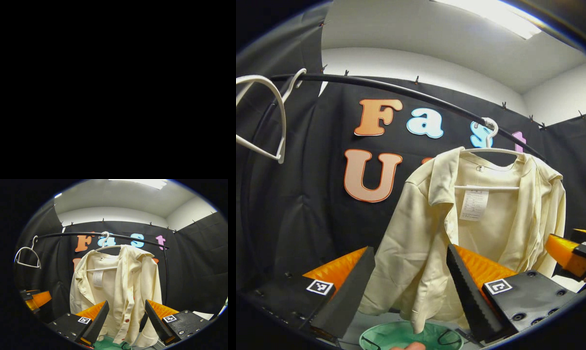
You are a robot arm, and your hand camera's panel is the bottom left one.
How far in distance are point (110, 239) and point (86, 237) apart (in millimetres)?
357

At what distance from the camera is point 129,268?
23.1cm

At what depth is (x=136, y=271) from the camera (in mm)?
229

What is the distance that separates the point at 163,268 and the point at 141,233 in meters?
0.685

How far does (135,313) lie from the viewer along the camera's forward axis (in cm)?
19.3

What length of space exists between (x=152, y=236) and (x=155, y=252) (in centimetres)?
34.5

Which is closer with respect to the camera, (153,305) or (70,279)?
(153,305)

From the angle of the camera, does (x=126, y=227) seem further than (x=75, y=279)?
Yes

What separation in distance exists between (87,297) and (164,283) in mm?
1014

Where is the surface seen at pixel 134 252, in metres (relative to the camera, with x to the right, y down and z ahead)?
(0.066, -0.042, 0.235)

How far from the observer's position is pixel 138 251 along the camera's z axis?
230mm

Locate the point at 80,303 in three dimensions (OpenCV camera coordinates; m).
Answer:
(-0.176, 0.212, 0.304)

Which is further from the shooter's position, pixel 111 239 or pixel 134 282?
pixel 111 239

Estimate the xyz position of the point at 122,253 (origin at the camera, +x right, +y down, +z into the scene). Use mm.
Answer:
(29, -44, 267)

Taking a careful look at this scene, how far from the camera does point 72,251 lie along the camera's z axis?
0.960 meters

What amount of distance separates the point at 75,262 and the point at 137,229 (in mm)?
1079

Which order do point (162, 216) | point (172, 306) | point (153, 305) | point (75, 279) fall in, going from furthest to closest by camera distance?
point (162, 216) → point (172, 306) → point (75, 279) → point (153, 305)

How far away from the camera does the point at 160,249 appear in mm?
990

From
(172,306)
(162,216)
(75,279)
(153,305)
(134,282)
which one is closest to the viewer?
(153,305)

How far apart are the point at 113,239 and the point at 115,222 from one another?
1.299 feet

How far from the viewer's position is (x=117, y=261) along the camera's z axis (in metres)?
0.305

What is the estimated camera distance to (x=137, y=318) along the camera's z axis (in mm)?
190

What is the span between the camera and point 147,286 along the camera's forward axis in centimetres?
19.8
